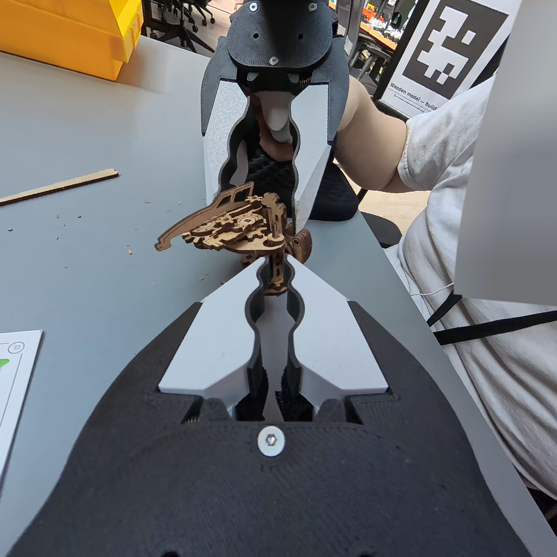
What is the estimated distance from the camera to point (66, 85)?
0.902 ft

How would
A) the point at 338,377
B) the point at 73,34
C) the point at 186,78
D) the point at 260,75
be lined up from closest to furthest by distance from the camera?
1. the point at 338,377
2. the point at 260,75
3. the point at 73,34
4. the point at 186,78

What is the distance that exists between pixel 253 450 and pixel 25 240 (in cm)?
21.2

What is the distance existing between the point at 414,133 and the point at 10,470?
47.8 centimetres

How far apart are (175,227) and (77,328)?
0.09 metres

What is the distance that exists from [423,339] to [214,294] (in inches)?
8.45

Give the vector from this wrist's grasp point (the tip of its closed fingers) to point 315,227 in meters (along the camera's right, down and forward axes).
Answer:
(0.044, -0.045, 0.120)

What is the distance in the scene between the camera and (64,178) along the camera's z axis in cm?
20.0

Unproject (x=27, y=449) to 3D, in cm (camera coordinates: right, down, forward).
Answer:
(-11.6, 7.9, 10.8)

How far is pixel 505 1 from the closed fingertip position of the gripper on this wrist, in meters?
0.79

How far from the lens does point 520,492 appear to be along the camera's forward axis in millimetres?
169

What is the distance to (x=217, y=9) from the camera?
401.3 centimetres

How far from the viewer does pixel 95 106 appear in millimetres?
270

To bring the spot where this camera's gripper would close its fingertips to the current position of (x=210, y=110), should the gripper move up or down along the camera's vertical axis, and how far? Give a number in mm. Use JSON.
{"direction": "up", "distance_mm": 104}

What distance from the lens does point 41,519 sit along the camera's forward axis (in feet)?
0.14

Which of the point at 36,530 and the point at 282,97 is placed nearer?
the point at 36,530

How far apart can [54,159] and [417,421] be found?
311 mm

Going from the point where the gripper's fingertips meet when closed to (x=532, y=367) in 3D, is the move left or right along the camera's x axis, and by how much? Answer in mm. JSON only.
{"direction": "right", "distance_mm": 196}

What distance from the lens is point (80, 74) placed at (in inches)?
11.73

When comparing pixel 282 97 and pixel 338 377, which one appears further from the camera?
pixel 282 97

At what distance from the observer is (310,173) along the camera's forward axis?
15.5 centimetres

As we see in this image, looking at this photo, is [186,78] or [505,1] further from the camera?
[505,1]

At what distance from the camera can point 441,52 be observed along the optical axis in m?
0.57

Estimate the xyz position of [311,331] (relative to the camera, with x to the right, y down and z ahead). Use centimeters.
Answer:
(1.2, 1.9, 8.2)

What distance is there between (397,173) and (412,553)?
0.41 metres

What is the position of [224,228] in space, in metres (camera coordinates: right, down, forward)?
(-0.032, -0.030, 0.137)

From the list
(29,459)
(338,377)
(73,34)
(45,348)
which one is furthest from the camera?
(73,34)
